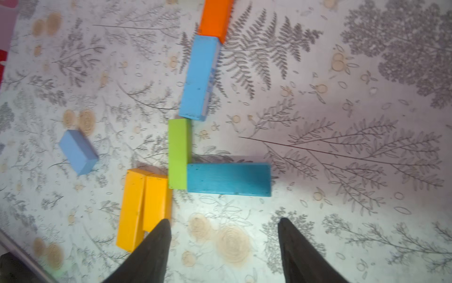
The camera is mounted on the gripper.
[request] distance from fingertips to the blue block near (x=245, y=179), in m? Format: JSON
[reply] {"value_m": 0.068}
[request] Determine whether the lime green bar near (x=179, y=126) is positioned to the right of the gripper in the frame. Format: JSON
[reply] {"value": false}
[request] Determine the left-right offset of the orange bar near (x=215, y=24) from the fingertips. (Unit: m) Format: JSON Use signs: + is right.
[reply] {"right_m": -0.010}
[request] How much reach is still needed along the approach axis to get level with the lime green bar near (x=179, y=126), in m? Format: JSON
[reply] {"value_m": 0.106}
